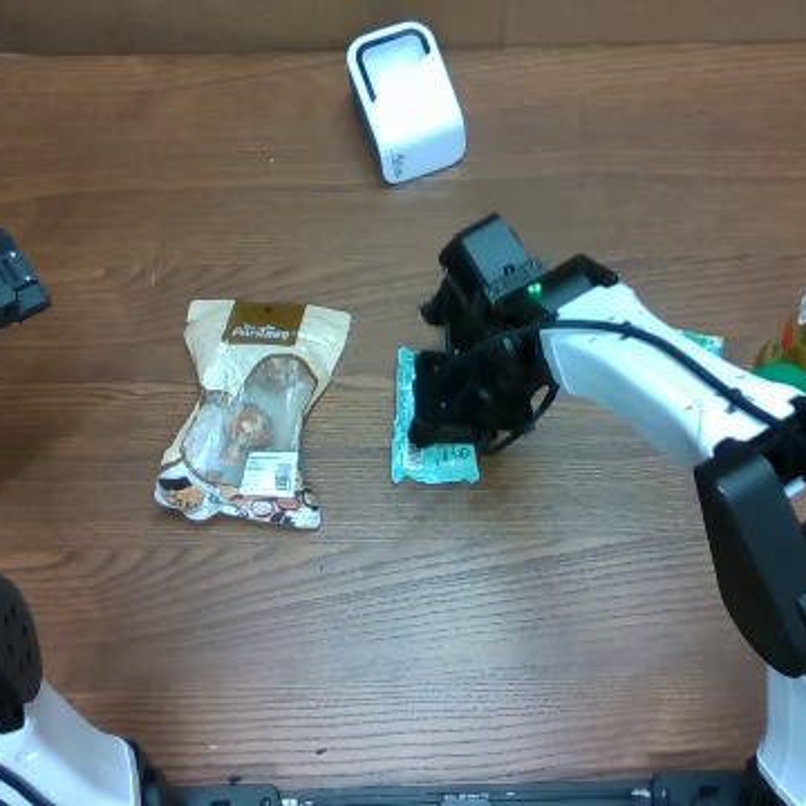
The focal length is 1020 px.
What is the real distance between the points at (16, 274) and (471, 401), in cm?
34.3
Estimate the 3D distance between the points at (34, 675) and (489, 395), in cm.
38.9
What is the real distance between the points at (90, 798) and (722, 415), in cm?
43.5
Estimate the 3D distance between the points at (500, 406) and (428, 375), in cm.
6.4
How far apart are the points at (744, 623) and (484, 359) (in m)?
0.298
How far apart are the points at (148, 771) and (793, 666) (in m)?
0.449
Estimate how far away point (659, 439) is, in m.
0.581
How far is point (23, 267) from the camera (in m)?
0.720
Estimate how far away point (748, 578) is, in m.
0.503
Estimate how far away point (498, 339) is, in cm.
66.7
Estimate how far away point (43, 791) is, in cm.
58.3
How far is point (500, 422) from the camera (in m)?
0.820
